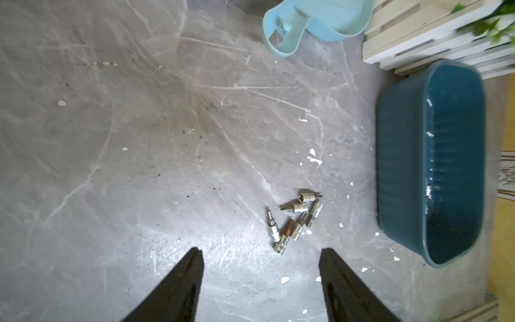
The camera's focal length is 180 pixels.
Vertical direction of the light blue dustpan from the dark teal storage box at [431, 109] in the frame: up
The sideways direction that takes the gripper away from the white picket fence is left.
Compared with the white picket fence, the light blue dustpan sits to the left in the photo.
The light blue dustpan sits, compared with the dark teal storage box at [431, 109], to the left in the photo.
